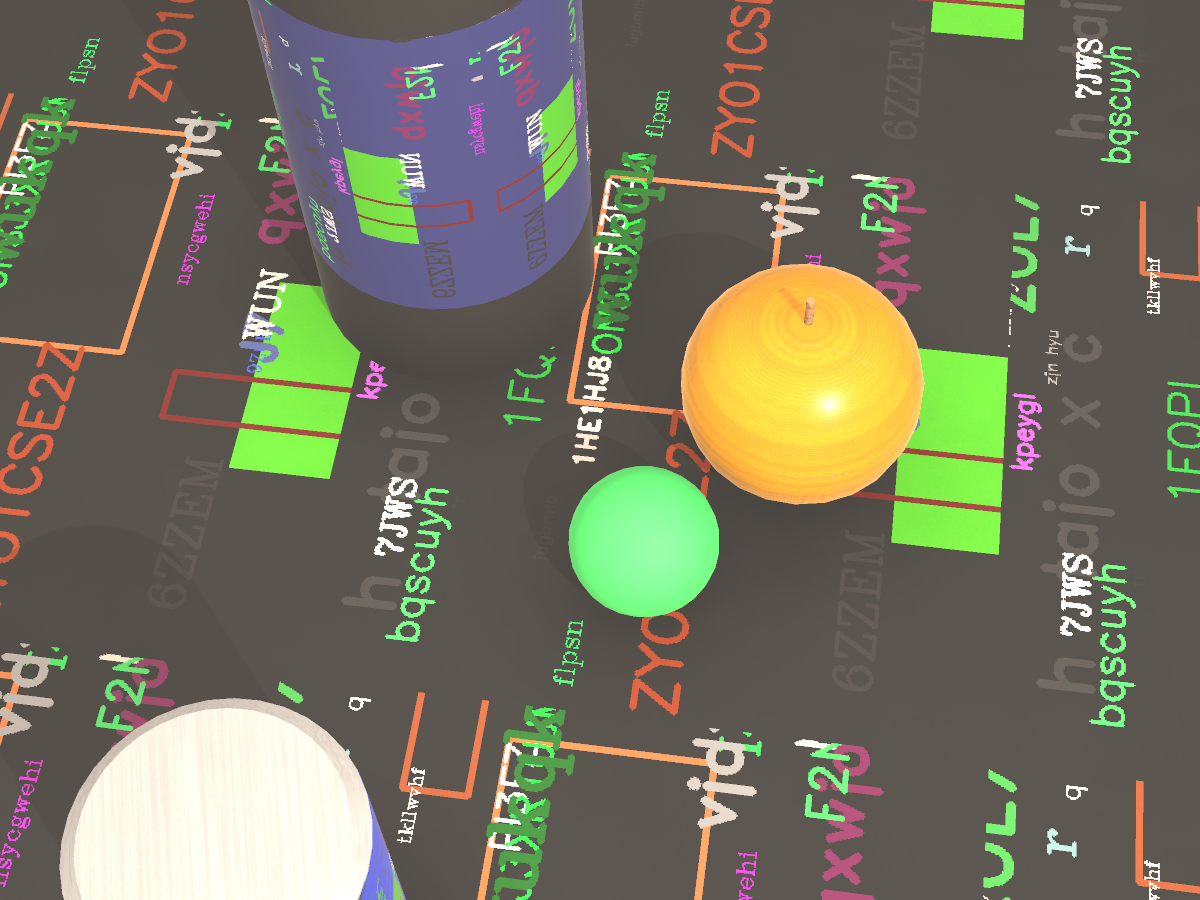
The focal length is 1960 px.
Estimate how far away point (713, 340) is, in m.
0.551
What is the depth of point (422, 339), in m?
0.592
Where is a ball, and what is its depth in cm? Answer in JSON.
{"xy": [644, 541], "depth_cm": 53.5}
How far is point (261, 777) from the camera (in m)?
0.417
